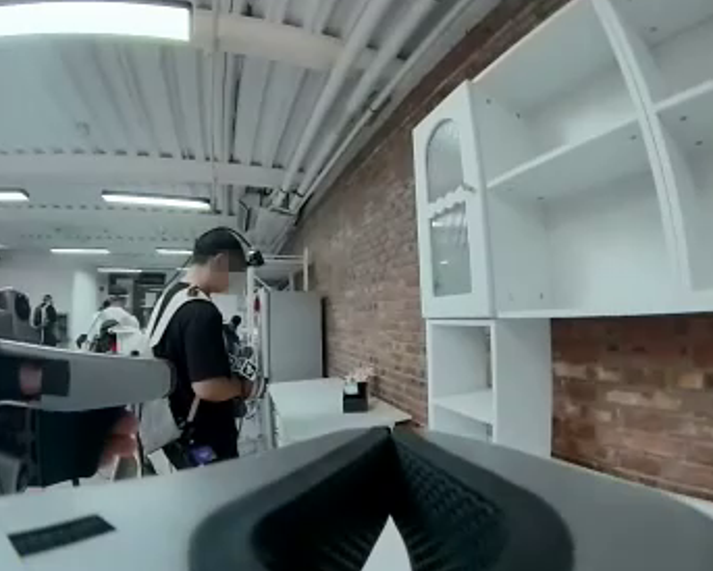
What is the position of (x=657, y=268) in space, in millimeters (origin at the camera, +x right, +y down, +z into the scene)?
(659, -31, 508)

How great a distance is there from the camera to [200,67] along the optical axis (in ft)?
6.161

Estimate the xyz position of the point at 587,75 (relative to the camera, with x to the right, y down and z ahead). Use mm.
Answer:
(607, -568, 606)

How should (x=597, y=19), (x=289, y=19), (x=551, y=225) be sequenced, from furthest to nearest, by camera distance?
(x=289, y=19) → (x=551, y=225) → (x=597, y=19)

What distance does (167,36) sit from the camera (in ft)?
3.753

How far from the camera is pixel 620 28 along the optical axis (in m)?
0.347

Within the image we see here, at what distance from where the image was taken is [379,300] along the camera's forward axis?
2009 millimetres

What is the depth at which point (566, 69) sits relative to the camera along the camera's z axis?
0.609 meters

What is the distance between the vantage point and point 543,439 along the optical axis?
0.727m

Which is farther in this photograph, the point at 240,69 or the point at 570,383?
the point at 240,69

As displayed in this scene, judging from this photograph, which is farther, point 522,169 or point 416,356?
point 416,356

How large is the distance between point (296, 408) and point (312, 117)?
1.821m

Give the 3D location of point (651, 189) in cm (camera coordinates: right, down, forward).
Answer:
(66.0, -21.4, 50.9)

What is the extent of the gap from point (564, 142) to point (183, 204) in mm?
3557

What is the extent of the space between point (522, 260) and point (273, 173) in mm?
3287

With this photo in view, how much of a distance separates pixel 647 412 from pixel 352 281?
80.85 inches

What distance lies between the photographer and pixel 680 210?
1.043ft

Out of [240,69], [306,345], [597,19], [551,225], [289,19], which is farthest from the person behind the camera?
[306,345]

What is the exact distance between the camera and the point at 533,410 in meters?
0.718

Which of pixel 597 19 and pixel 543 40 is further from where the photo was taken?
pixel 543 40

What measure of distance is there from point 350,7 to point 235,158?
2233 mm

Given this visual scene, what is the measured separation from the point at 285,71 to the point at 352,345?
208.2 cm

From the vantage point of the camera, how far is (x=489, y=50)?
1052 mm
